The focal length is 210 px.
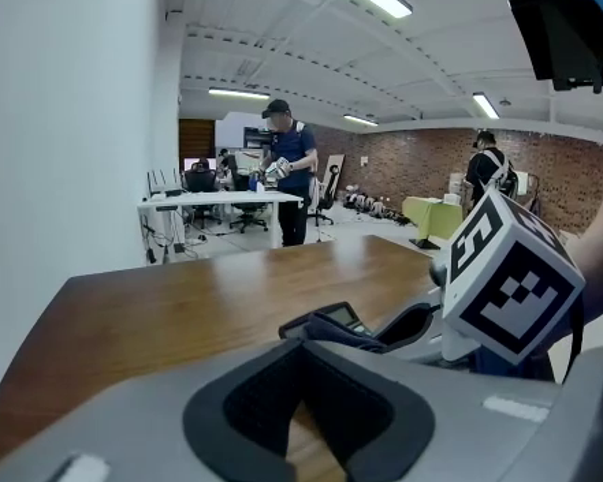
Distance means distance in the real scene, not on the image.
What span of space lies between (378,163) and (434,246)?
2.970 m

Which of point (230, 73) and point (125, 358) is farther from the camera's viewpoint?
point (230, 73)

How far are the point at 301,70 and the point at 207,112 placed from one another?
226.0cm

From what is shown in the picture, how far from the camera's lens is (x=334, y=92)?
12.388 feet

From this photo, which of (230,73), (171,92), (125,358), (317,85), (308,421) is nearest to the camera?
(308,421)

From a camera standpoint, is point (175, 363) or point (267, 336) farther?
point (267, 336)

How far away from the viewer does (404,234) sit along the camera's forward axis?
3.587 m

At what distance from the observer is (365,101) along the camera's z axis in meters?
4.075

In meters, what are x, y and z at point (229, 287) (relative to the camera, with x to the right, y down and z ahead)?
(-0.147, 0.095, 0.399)

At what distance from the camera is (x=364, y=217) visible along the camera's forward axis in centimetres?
453.4

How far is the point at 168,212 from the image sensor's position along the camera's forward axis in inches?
53.59

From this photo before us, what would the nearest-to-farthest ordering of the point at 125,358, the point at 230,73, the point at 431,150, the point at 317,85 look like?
the point at 125,358 < the point at 230,73 < the point at 317,85 < the point at 431,150

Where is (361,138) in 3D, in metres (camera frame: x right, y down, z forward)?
(1.667, -2.833, 5.253)

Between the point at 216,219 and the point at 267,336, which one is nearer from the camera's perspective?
the point at 267,336

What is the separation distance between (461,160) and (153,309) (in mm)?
5345

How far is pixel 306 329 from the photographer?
218mm

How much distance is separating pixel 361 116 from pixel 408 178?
1.915m

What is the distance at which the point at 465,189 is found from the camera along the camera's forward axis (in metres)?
3.685

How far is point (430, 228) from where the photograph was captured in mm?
2729

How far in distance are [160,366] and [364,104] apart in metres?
5.471

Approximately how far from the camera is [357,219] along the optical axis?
4.344 meters

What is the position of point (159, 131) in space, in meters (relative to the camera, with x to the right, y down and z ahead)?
(-1.426, -1.108, 1.685)

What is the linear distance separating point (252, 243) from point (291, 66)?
3017mm
